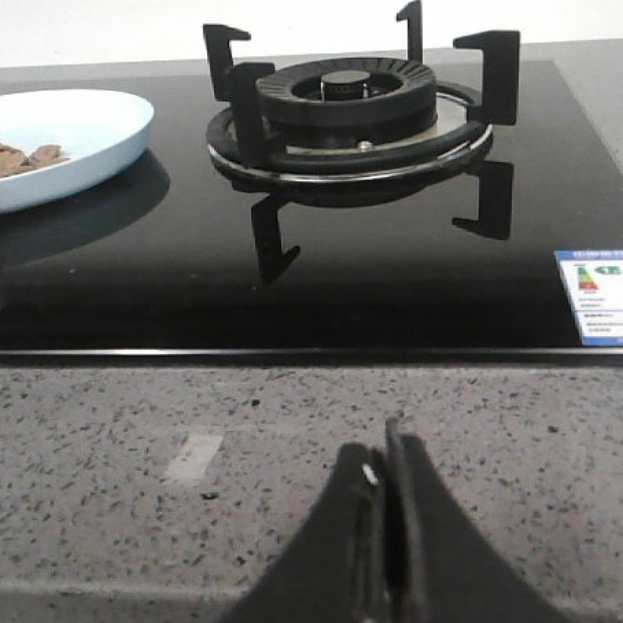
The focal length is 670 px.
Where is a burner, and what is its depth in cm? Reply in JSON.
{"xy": [361, 118], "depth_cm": 37.3}
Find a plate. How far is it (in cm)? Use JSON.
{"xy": [98, 128], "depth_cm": 44.2}
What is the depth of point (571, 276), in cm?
26.0
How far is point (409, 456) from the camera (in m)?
0.10
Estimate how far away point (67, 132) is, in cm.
44.7
